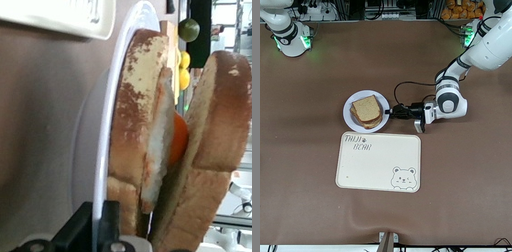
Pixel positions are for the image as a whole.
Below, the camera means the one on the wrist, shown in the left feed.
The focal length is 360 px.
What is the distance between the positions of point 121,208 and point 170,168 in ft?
0.138

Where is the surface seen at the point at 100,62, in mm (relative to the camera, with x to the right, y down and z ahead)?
(-26, -65, 358)

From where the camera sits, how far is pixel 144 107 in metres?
0.162

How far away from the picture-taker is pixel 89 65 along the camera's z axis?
32.2cm

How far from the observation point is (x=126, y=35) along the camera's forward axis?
0.603 feet

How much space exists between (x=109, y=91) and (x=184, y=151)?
0.057 meters

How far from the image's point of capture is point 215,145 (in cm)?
16.7

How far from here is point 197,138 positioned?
174 millimetres

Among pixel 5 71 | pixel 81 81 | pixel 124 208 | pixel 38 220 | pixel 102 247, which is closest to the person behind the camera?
pixel 102 247

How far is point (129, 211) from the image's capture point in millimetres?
165

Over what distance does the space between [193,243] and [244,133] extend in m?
0.058

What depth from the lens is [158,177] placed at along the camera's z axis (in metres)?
0.174

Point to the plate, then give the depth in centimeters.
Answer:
(115, 87), 16.3 centimeters

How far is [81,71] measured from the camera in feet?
0.993

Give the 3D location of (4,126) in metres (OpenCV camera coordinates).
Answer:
(-0.065, 0.000, 0.188)

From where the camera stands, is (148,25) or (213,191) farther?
(148,25)

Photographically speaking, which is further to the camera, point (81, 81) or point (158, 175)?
point (81, 81)

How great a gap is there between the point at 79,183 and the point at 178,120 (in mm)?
62
